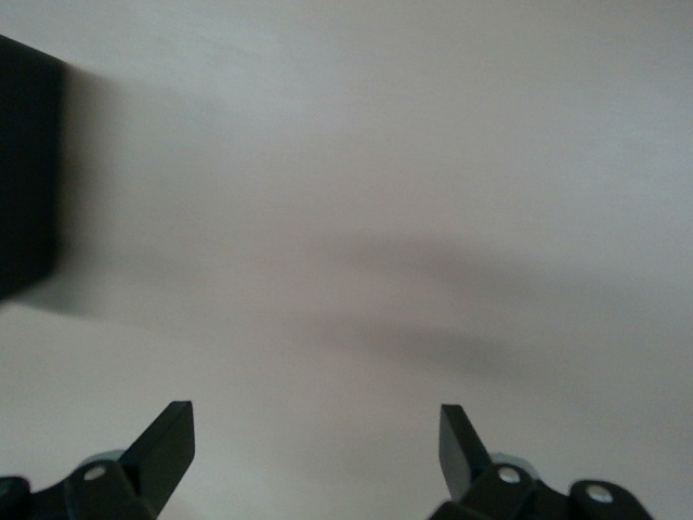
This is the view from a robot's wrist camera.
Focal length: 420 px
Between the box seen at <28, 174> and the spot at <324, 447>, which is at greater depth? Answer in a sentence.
Seen from the camera, of the box seen at <28, 174> and the spot at <324, 447> the further one is the spot at <324, 447>.

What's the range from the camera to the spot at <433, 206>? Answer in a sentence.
Measured from the camera, the spot at <433, 206> is 0.399 meters away.

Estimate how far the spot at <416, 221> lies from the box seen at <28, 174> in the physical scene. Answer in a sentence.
Between the box seen at <28, 174> and the spot at <416, 221>, the distance is 0.356 meters.

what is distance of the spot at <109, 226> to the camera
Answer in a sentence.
Looking through the camera, the spot at <109, 226> is about 0.419 meters away.

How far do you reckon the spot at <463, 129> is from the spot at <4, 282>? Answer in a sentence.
Between the spot at <463, 129> and the spot at <4, 282>, the distance is 0.438 meters.

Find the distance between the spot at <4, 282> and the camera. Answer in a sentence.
The camera sees the spot at <4, 282> at a depth of 0.375 meters.

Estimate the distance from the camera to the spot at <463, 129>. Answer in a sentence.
The spot at <463, 129> appears at a camera distance of 0.381 meters.

